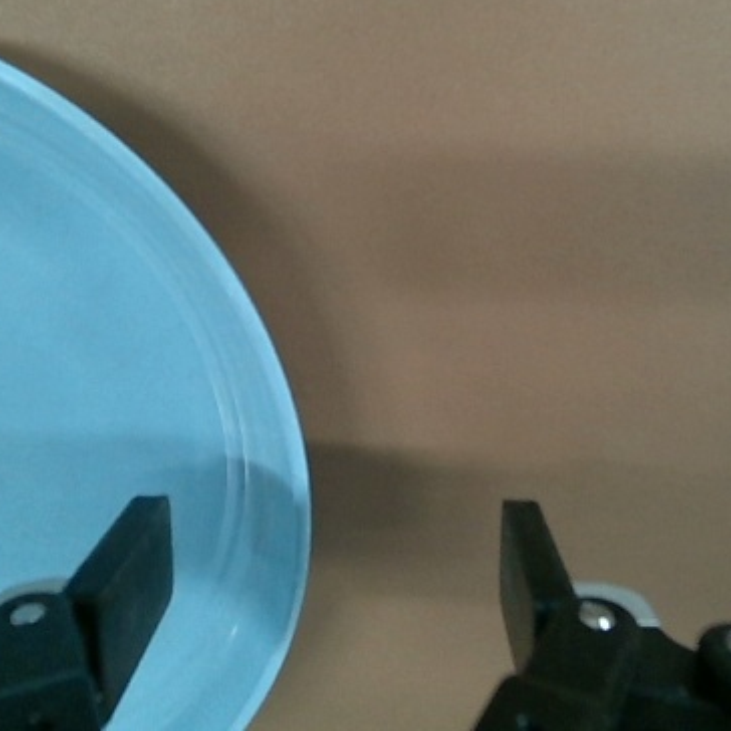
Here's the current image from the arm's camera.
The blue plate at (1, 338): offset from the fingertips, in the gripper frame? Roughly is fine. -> 8 centimetres to the left, 4 centimetres up and 1 centimetre forward
